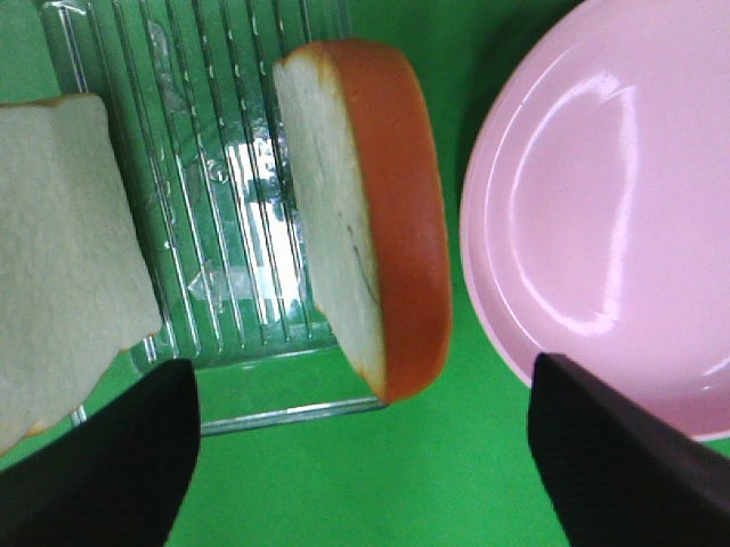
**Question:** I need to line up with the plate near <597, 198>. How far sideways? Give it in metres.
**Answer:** Right: 0.109 metres

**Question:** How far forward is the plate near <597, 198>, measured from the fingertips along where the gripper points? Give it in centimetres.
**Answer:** Approximately 14.7 centimetres

